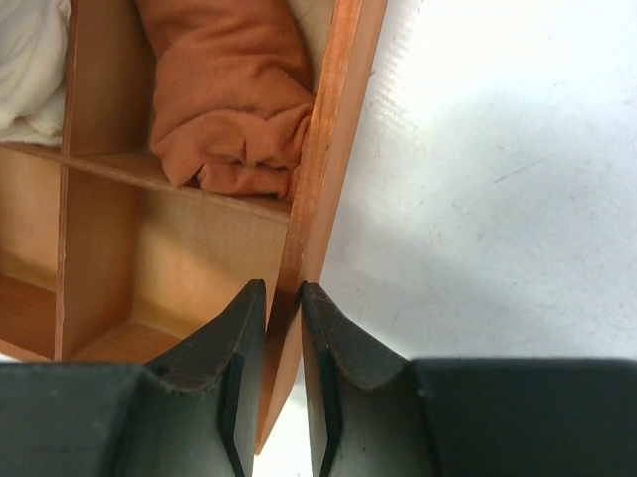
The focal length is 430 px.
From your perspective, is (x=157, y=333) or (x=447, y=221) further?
(x=157, y=333)

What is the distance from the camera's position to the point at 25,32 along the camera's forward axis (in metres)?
0.13

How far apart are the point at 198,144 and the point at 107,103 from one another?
4.6 cm

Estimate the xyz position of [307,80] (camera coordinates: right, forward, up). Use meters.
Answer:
(-0.004, 0.141, 0.051)

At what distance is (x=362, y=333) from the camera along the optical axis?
97 millimetres

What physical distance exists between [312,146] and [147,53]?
0.08 metres

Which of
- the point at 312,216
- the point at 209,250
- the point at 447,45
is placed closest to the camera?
the point at 312,216

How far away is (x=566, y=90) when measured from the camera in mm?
149

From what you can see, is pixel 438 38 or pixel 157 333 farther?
pixel 157 333

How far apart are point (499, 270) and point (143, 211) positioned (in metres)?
0.15

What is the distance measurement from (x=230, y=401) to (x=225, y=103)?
0.298 feet

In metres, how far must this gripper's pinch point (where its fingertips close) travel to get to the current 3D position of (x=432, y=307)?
0.07

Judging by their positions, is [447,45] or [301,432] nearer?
[447,45]

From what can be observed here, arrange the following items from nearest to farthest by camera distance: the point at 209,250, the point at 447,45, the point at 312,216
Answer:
1. the point at 312,216
2. the point at 447,45
3. the point at 209,250

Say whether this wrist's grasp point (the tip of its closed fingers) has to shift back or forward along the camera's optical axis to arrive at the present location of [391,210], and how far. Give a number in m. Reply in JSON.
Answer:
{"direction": "forward", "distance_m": 0.022}

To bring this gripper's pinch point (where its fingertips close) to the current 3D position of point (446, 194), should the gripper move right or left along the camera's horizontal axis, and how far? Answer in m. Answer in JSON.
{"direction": "right", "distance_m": 0.060}

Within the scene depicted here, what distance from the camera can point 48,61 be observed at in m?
0.13

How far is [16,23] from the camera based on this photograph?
12.8cm

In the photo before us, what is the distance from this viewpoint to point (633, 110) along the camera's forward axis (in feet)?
0.48

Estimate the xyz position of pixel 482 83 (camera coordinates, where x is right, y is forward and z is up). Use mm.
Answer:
(57, 153, 54)

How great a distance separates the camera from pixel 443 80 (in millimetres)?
156

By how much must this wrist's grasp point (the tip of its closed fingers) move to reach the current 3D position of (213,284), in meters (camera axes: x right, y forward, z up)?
(-0.034, 0.042, -0.003)

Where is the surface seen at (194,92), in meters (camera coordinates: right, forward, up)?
(-0.038, 0.129, 0.045)

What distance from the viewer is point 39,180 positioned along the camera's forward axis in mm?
199

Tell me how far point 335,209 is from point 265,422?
0.270 feet

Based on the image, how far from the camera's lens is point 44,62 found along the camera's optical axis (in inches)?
4.98

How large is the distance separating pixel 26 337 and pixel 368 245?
0.15 m
